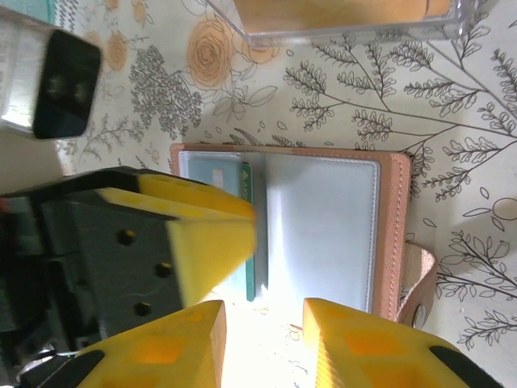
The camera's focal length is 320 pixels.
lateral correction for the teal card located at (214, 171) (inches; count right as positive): -1
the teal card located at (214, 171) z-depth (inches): 8
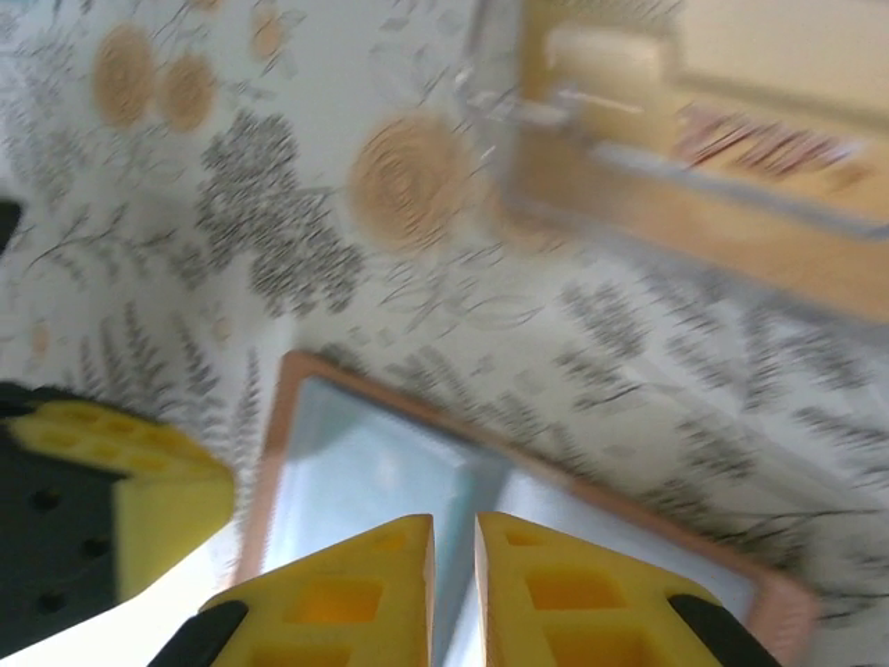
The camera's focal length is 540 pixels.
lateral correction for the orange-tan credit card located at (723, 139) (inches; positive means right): 2
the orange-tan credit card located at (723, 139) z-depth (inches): 4
